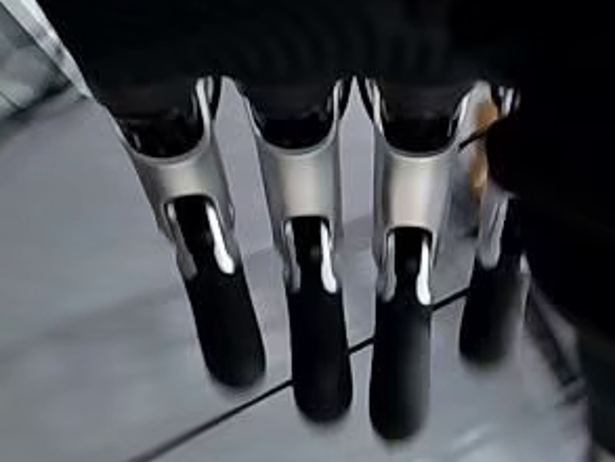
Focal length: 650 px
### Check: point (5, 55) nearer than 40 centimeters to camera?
Nope

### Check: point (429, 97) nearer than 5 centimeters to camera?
Nope

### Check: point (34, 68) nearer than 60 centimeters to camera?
Nope

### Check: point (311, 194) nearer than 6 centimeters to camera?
Nope

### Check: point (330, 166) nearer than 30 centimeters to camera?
Yep

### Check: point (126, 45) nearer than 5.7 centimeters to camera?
Nope

